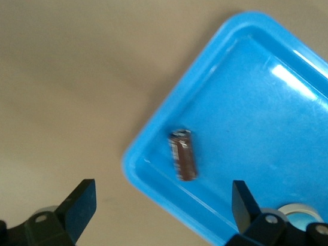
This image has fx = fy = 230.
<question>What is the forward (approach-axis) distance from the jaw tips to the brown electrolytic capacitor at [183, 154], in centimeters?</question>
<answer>11.7 centimetres</answer>
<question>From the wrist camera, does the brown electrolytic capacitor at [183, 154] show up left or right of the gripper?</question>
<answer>right</answer>
